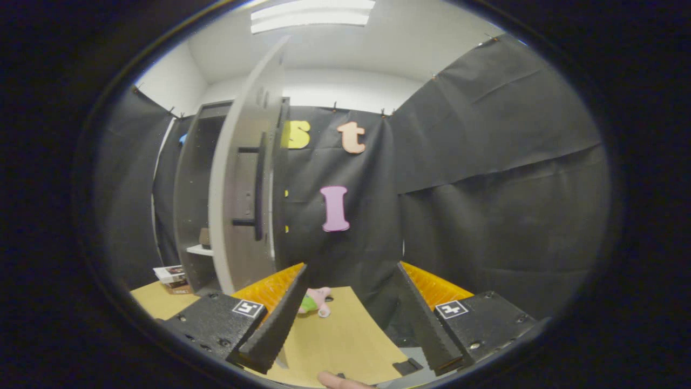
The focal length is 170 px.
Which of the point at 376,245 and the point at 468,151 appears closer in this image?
the point at 468,151

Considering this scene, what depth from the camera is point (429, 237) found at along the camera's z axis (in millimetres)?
833

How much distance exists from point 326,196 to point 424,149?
0.65 metres

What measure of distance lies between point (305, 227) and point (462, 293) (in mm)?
1034

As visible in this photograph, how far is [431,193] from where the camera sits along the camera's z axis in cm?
81.5

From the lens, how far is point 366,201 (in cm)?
110.9

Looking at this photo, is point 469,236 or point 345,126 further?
point 345,126

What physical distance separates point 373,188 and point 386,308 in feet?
3.42

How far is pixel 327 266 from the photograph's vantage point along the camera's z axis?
1.04 metres

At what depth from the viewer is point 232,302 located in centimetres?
6.1

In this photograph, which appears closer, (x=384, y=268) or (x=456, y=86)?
(x=456, y=86)

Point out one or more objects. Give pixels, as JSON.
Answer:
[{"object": "dark bar handle", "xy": [259, 186]}, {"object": "shoe cabinet", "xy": [197, 200]}, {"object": "little box", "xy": [171, 278]}, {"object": "bare tabletop", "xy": [345, 340]}, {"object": "pale shelf", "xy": [200, 249]}]

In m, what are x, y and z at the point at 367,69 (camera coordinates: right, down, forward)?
(0.204, -1.768, 1.539)

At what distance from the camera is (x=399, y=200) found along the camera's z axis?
1.11 meters

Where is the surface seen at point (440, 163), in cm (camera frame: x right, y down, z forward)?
(41.8, -17.6, 72.2)

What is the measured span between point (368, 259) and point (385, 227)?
0.26 meters

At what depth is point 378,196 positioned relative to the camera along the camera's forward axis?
43.71 inches

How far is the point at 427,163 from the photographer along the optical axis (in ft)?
2.67
